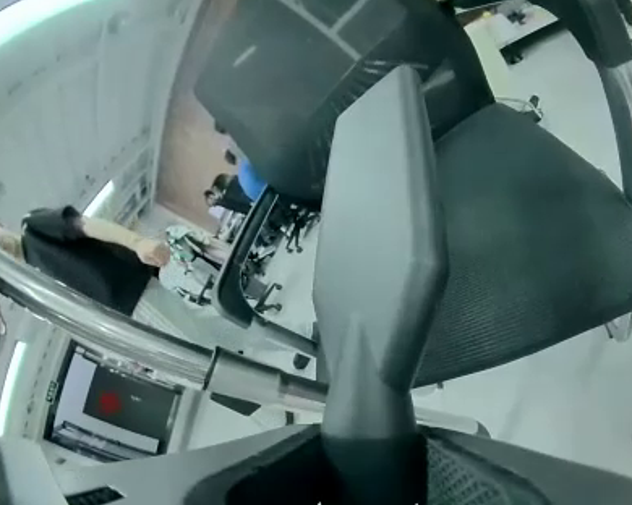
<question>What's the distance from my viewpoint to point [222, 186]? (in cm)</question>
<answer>approximately 300.1 centimetres</answer>
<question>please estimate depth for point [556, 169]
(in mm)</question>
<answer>approximately 206 millimetres</answer>
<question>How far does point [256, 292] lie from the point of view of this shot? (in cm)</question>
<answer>approximately 295.6 centimetres</answer>
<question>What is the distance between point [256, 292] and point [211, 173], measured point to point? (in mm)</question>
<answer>approximately 2498 millimetres</answer>
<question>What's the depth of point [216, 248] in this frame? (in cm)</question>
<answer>approximately 239.6 centimetres</answer>
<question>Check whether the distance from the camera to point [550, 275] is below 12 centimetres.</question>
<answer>no</answer>
